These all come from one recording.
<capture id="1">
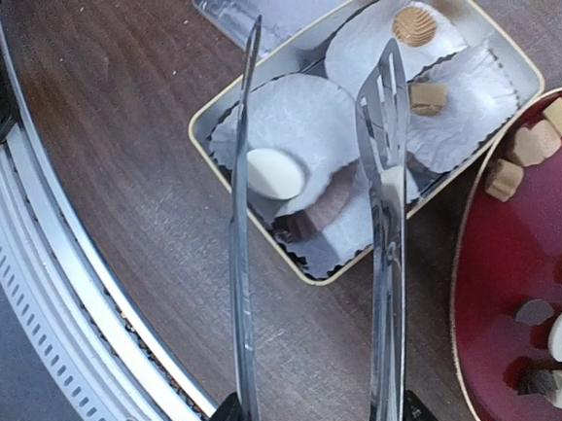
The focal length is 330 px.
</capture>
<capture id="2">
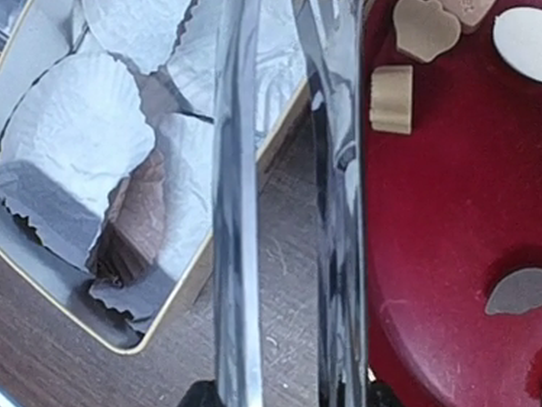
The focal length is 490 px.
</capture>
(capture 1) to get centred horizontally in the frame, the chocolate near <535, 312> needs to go left.
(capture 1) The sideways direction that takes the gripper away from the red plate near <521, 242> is left.
